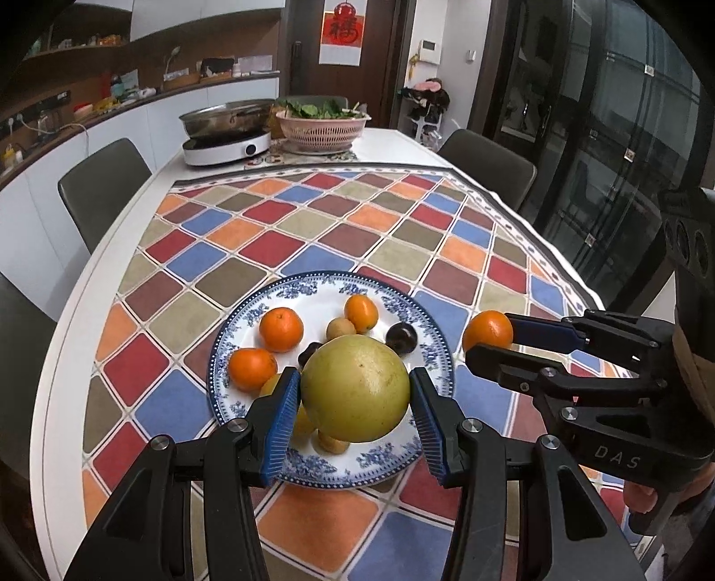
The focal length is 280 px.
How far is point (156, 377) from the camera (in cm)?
20.8
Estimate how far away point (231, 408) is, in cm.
19.3
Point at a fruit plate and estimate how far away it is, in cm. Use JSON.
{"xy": [318, 295], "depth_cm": 29.0}
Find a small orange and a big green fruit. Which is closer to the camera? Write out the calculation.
Small orange: pixel (281, 325), depth ≈ 22.8 cm
Big green fruit: pixel (353, 382), depth ≈ 9.4 cm
Comparison: 9.4 < 22.8
Answer: big green fruit
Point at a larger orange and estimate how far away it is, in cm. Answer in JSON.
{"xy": [490, 327], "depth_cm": 13.8}
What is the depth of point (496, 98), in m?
1.284
